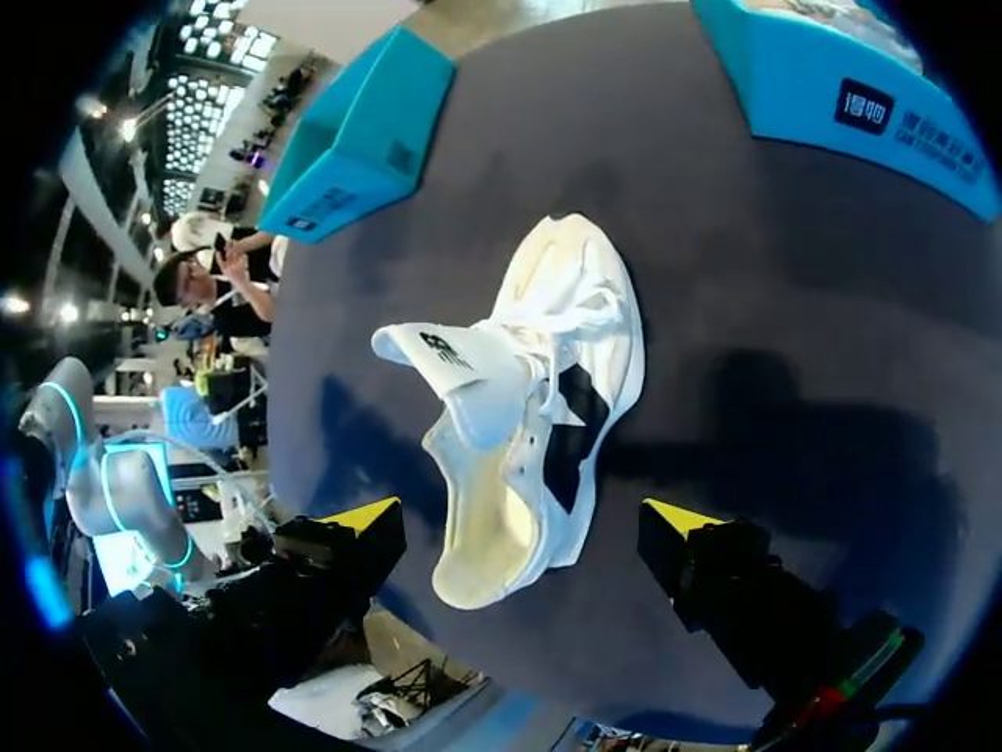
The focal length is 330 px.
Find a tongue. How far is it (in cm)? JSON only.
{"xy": [472, 367], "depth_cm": 13.3}
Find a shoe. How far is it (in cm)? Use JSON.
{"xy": [534, 383], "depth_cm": 17.2}
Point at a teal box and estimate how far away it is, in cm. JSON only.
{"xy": [353, 160], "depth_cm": 28.7}
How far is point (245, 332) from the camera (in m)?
1.02
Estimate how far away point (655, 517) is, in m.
0.10
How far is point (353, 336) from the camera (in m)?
0.44
